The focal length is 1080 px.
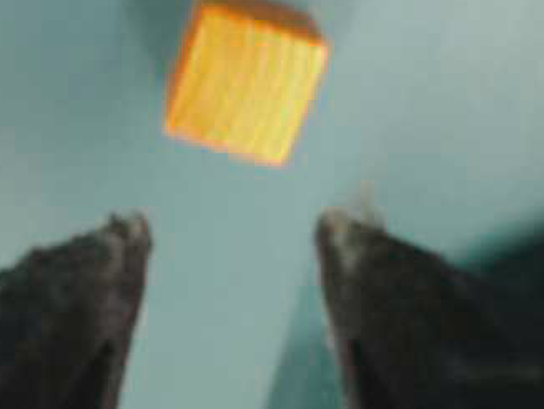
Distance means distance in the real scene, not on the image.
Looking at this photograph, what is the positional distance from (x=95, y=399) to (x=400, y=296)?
42 mm

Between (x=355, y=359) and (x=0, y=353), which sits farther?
(x=355, y=359)

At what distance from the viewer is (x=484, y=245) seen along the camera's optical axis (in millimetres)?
246

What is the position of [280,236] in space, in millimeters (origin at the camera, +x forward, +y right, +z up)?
(242, 2, -7)

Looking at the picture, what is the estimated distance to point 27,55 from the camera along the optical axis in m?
0.22

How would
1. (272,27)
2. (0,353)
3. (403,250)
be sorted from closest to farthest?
(0,353)
(403,250)
(272,27)

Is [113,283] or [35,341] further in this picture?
[113,283]

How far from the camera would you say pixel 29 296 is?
0.374ft

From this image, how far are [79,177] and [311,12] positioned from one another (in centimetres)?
6.1

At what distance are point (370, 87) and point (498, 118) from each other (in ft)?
0.10

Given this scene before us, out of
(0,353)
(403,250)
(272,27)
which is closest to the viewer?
(0,353)

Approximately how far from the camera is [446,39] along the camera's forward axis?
226 mm

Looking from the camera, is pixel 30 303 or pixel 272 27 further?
pixel 272 27

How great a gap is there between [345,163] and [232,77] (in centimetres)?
4.6

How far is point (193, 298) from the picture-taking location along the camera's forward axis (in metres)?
0.25

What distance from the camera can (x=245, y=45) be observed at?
0.646 ft

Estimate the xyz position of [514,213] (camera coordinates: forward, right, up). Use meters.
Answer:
(0.243, 0.054, -0.002)

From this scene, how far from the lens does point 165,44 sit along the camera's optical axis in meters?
0.22

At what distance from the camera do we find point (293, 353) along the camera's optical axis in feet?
0.83

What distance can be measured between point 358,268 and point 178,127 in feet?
0.25

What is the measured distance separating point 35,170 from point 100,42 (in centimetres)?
3.2

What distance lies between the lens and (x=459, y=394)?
91 millimetres

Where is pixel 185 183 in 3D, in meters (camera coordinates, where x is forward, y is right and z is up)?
(0.235, -0.019, 0.005)
